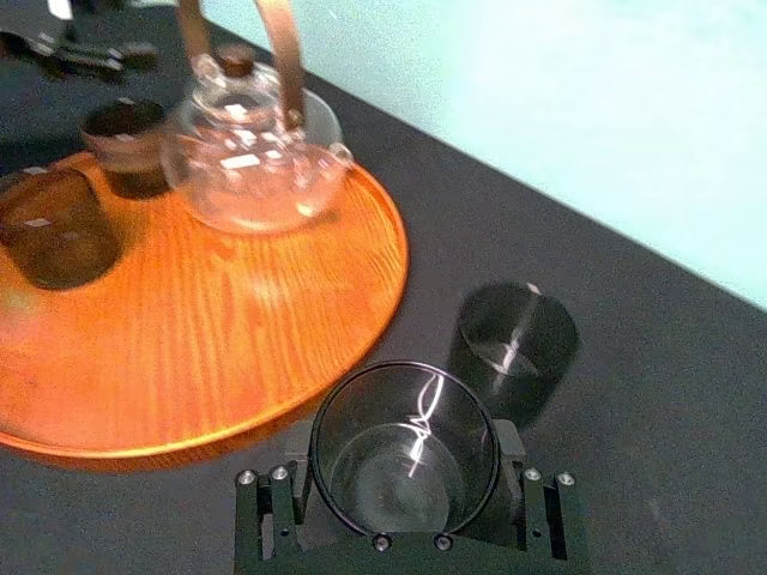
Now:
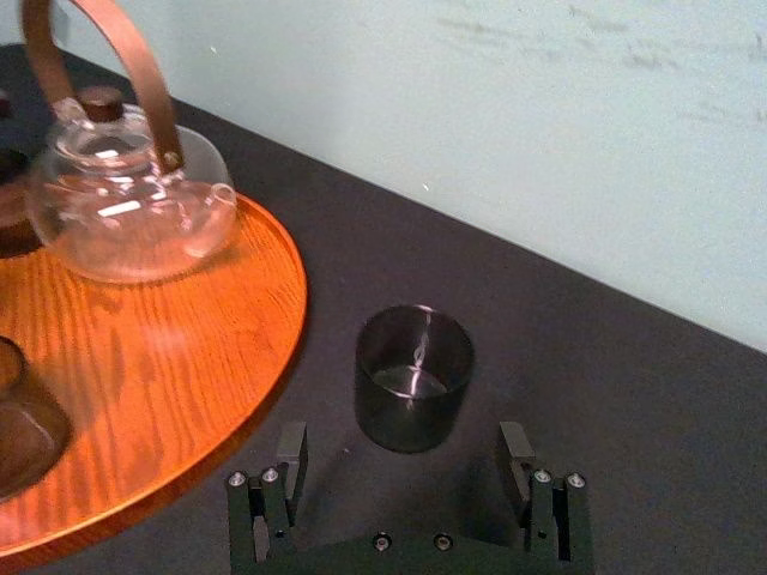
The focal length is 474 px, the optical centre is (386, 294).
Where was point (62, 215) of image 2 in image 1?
[191, 162]
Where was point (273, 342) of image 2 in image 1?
[370, 303]
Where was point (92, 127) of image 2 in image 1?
[224, 84]
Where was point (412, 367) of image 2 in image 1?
[507, 345]
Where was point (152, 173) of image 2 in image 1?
[274, 129]
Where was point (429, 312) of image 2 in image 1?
[535, 294]
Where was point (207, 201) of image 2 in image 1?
[320, 162]
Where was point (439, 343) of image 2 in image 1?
[539, 325]
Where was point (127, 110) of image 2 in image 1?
[257, 68]
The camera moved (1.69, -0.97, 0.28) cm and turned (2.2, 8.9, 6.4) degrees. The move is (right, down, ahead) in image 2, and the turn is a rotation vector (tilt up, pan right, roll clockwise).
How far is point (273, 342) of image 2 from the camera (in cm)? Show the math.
Match in image 1: (370, 303)
Lens distortion: small
With the camera's turn undone = (370, 303) rotated by (-2.2, -8.9, -6.4) degrees = (298, 327)
Parallax in x = 298 - 273 = 25 px
Pixels from centre = 298 - 386 = -88 px
Depth = (focal length × move right - pixels from centre × move ahead) / parallax = (474 × 1.69 - (-88) × 0.28) / 25 = (801.06 - (-24.64)) / 25 = 825.7 / 25 = 33.0 cm
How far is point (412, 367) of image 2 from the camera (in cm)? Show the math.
Match in image 1: (507, 345)
Lens distortion: small
With the camera's turn undone = (507, 345) rotated by (-2.2, -8.9, -6.4) degrees = (437, 352)
Parallax in x = 437 - 412 = 25 px
Pixels from centre = 437 - 386 = 51 px
Depth = (focal length × move right - pixels from centre × move ahead) / parallax = (474 × 1.69 - 51 × 0.28) / 25 = (801.06 - 14.28) / 25 = 786.78 / 25 = 31.5 cm
